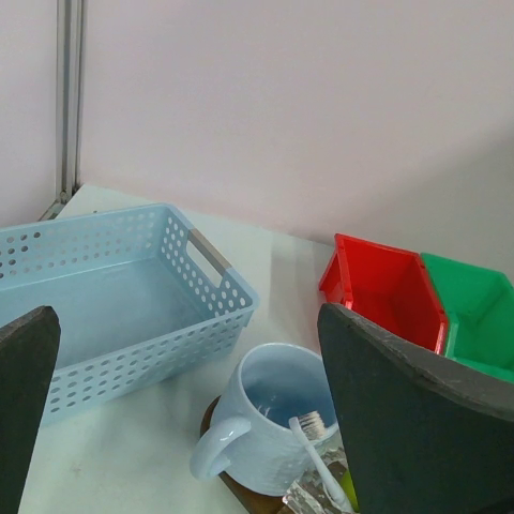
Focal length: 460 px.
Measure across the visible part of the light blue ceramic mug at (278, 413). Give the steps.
Actual size ~ 12.3 cm
Endpoints: (243, 484), (310, 350)
Apparent size = sqrt((310 - 243)**2 + (484 - 350)**2) = 150 px
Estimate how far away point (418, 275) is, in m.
0.60
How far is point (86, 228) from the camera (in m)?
0.57
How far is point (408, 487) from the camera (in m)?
0.09
